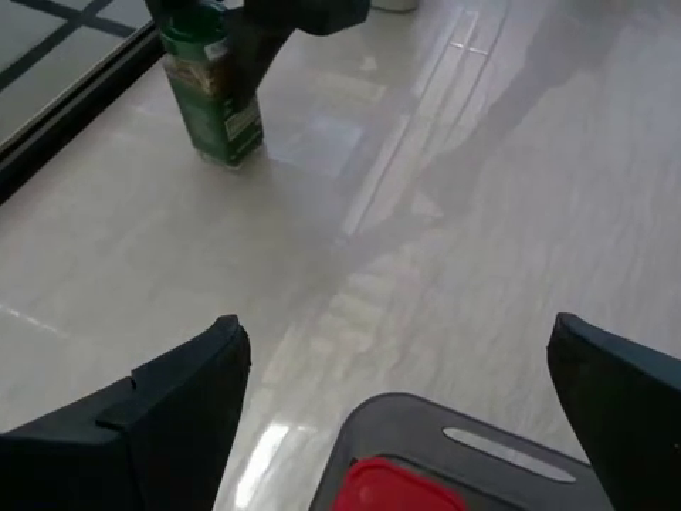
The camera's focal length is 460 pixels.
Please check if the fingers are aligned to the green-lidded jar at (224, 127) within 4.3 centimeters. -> No
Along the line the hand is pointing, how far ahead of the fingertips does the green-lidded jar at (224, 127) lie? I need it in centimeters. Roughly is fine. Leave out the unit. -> 23
